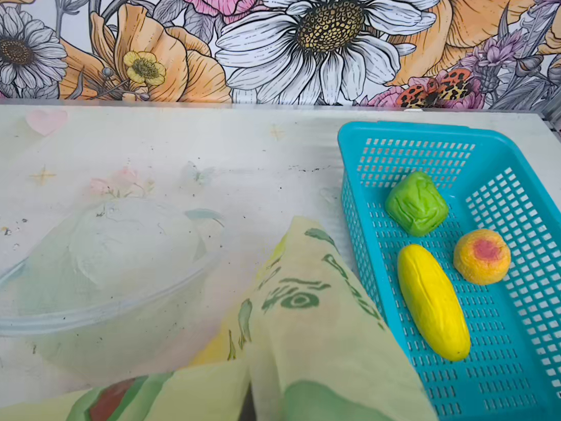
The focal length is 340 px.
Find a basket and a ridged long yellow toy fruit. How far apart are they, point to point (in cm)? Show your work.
Basket: pixel (559, 412), depth: about 37.8 cm
Ridged long yellow toy fruit: pixel (427, 291), depth: about 38.8 cm
Gap across the image: about 18.6 cm
Depth gap = 38.8 - 37.8 = 1.0 cm
Total distance = sqrt(gap across the image^2 + depth gap^2) = sqrt(18.6^2 + 1.0^2) = 18.6 cm
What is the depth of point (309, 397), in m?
0.069
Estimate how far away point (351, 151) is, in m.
0.450
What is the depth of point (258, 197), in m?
0.483
